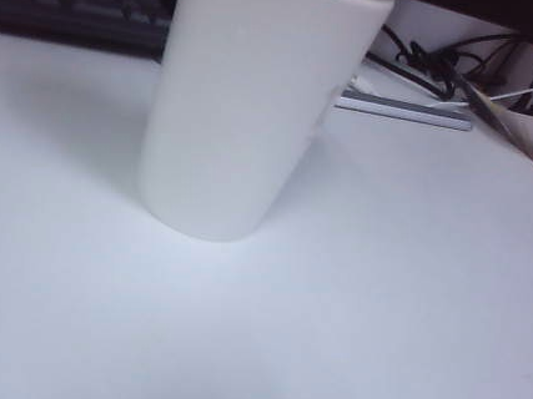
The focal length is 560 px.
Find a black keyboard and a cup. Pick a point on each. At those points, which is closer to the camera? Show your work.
Black keyboard: at (84, 4), depth: about 37.4 cm
Cup: at (270, 39), depth: about 21.0 cm
Comparison: 21.0 < 37.4
Closer to the camera: cup
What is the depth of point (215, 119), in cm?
23.4
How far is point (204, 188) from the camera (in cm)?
25.7
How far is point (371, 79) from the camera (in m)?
0.559
